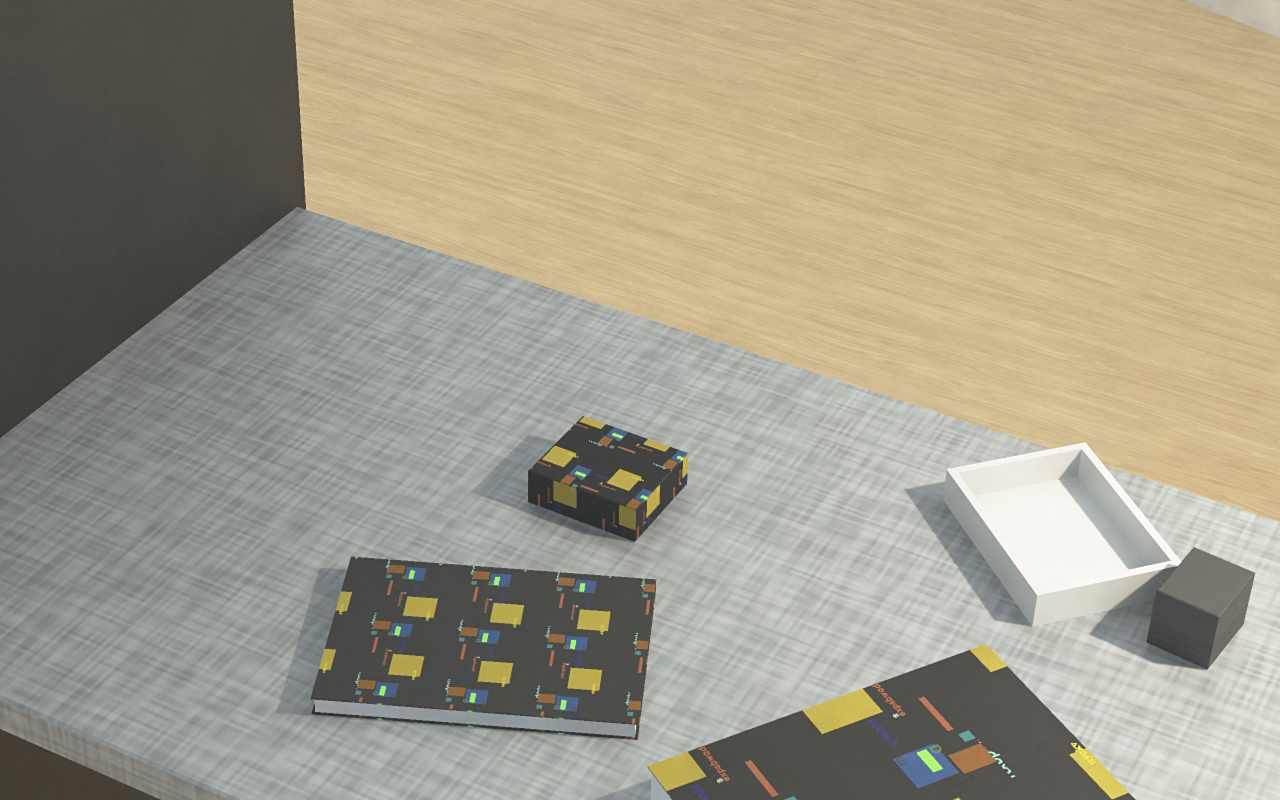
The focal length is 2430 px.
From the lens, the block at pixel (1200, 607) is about 1.52 metres away.
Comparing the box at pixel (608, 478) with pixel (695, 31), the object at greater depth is pixel (695, 31).
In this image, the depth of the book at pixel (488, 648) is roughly 1.52 metres.
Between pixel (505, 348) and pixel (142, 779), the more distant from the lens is pixel (505, 348).
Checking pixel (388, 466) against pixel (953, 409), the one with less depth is pixel (388, 466).
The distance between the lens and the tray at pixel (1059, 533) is 1.64 metres.
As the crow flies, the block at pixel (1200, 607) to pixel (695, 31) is 2.73 metres.
